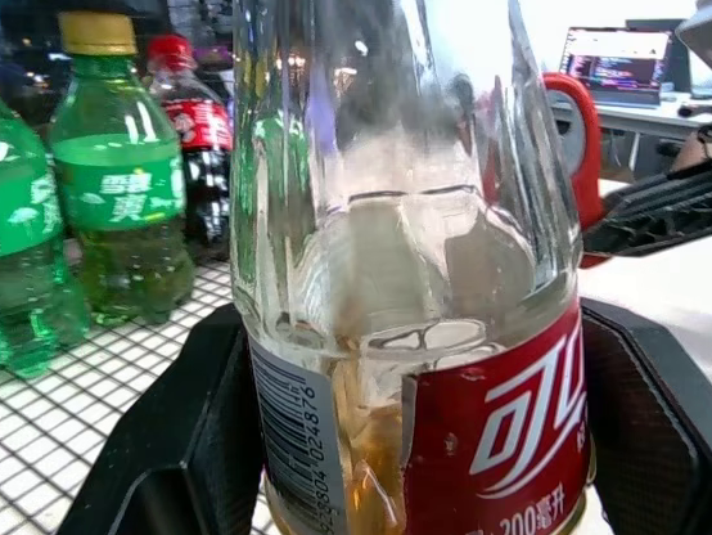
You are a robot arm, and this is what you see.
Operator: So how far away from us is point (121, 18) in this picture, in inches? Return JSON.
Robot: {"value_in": 10}
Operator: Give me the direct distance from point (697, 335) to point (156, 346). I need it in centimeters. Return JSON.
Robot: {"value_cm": 29}
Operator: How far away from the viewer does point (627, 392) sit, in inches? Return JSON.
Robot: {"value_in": 3}
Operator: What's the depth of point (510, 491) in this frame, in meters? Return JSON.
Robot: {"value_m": 0.06}
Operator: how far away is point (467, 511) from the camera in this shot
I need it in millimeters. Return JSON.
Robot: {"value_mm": 61}
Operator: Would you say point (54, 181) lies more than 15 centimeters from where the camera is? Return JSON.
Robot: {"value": true}
